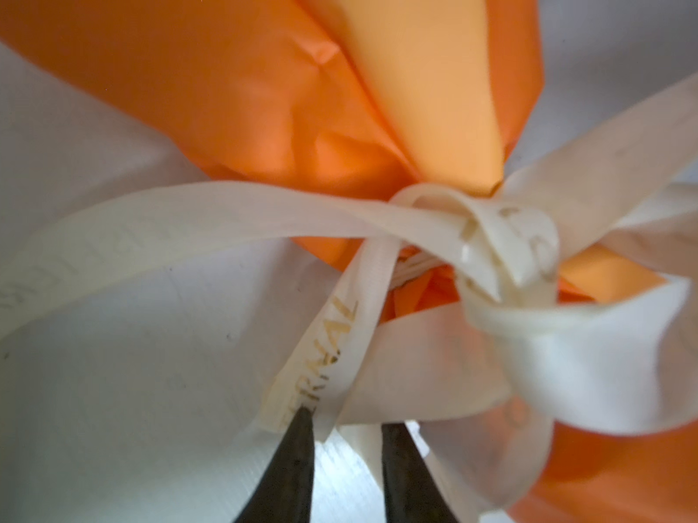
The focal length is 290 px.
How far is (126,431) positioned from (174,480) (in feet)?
0.08

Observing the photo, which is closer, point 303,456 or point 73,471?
point 303,456

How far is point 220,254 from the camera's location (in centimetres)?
11.2

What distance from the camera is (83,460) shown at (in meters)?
0.11

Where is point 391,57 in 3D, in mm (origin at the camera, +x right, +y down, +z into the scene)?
(11, -49, 74)

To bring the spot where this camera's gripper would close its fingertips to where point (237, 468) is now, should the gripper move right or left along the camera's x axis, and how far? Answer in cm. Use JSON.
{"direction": "left", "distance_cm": 4.3}

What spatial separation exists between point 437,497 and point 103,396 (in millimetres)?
120

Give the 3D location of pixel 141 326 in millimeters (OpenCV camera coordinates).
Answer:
(-79, 23, 110)

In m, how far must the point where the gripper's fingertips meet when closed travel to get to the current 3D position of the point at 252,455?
0.05

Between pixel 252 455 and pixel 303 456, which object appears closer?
pixel 303 456

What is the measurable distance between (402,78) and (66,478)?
0.561 feet

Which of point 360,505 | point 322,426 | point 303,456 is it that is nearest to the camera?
point 303,456

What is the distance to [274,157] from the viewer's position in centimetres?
9.3

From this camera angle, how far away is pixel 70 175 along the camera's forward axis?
0.11 m

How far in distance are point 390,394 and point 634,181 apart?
0.07 meters

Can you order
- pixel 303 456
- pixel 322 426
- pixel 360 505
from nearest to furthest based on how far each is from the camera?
1. pixel 303 456
2. pixel 322 426
3. pixel 360 505

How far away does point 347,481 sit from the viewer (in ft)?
0.39

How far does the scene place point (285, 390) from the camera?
0.10 m

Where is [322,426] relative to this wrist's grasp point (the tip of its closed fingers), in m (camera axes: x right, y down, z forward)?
(-0.008, 0.001, 0.004)

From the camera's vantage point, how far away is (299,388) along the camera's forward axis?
0.328 ft

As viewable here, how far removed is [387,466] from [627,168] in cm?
8.5

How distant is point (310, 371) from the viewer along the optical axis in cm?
9.8

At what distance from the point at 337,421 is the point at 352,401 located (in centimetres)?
1.0

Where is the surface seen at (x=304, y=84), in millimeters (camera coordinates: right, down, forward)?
(-13, -49, 85)

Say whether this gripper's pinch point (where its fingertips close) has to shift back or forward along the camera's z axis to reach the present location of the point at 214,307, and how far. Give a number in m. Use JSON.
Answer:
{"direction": "forward", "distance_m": 0.019}

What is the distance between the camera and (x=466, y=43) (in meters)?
0.07

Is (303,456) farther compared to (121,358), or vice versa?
(121,358)
